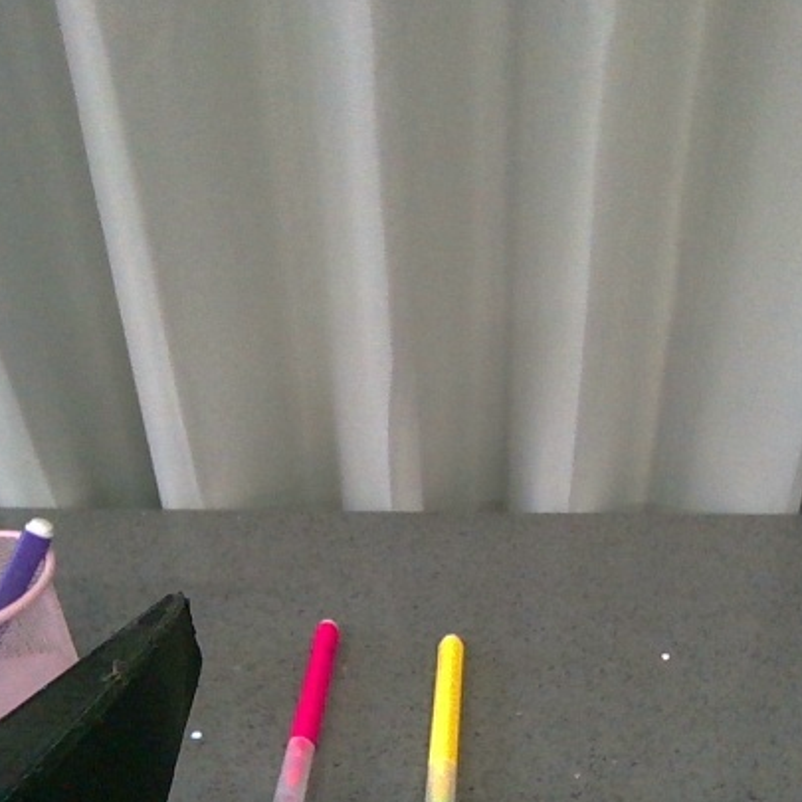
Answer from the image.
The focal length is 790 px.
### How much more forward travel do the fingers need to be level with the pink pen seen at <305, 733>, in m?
That'd be 0.225 m.

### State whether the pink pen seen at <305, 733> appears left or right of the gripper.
Easy: left.

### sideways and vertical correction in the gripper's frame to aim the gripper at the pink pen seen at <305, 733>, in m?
Go 0.086 m to the left and 0.292 m down.

